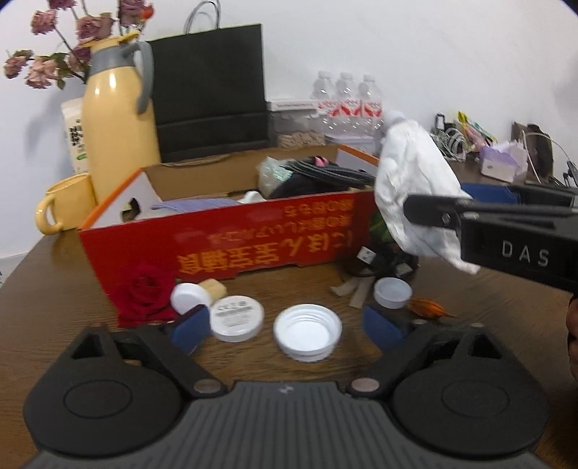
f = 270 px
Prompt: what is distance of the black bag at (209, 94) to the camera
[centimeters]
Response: The camera is 48.2 centimeters from the black bag at (209, 94).

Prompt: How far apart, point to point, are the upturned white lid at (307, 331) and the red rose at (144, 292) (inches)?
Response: Best guess: 4.7 inches.

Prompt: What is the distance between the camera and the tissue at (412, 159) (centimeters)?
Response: About 16.2 centimeters from the camera.

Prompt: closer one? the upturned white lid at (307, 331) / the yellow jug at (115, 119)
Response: Closer: the upturned white lid

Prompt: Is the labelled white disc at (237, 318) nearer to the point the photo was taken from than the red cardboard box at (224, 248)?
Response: yes

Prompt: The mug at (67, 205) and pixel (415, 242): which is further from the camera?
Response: It would be the mug at (67, 205).

